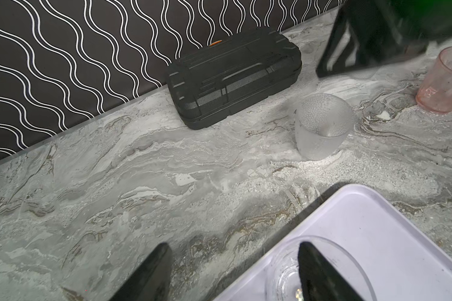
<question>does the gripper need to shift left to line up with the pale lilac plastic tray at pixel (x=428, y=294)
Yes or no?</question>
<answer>no</answer>
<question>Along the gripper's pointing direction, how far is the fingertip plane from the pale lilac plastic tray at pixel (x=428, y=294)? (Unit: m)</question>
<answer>Roughly 0.060 m.</answer>
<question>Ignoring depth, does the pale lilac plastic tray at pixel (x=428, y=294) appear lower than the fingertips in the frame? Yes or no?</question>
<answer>Yes.</answer>
